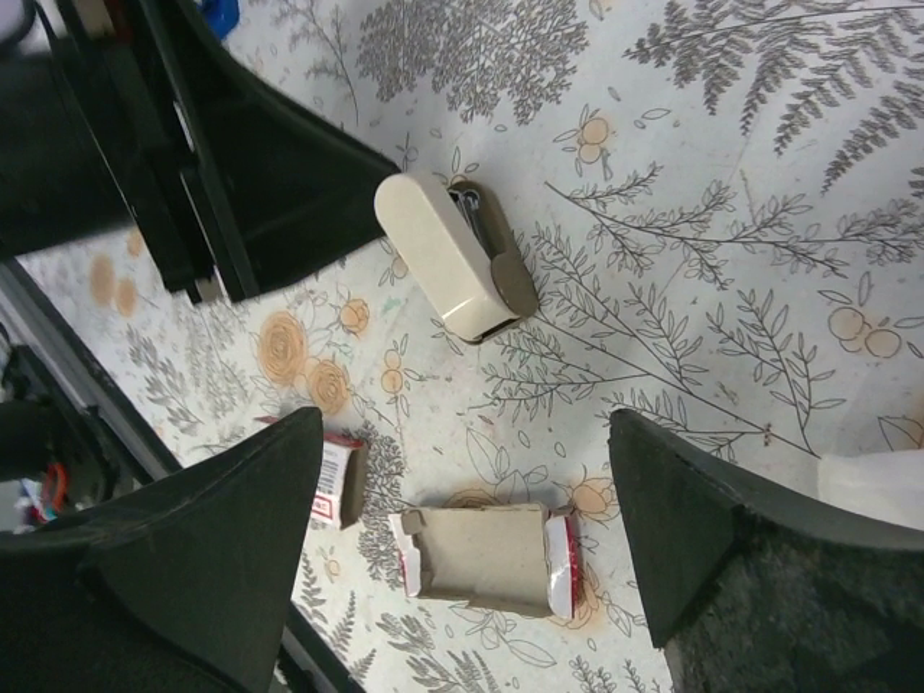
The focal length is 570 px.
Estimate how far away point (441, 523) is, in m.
0.243
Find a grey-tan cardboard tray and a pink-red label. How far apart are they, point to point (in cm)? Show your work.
Grey-tan cardboard tray: at (484, 553), depth ≈ 23.1 cm
Pink-red label: at (335, 484), depth ≈ 25.7 cm
Gap in the image plane ≈ 7.1 cm
Depth gap = 25.7 - 23.1 = 2.6 cm
Distance = √(gap in the image plane² + depth gap²) = √(7.1² + 2.6²) = 7.6 cm
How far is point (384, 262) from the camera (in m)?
0.262
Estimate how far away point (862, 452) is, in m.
0.161
